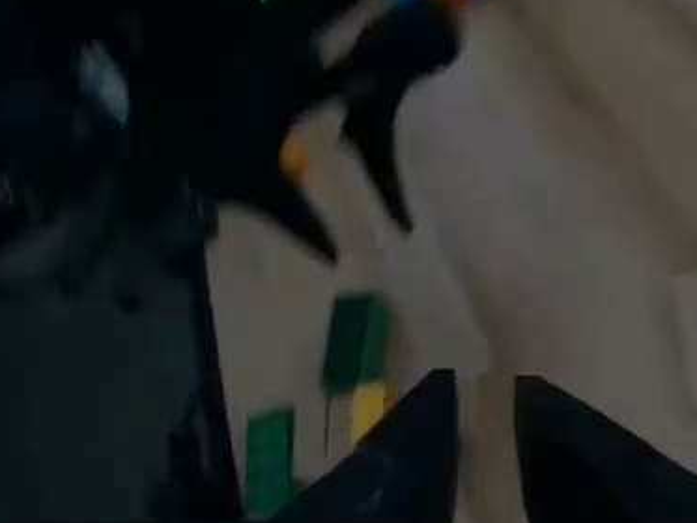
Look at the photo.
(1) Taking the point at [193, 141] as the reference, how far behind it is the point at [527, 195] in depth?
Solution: 15.7 centimeters
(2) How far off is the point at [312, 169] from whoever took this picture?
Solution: 52.6 centimeters
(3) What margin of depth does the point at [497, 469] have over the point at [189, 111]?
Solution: 9.1 centimeters
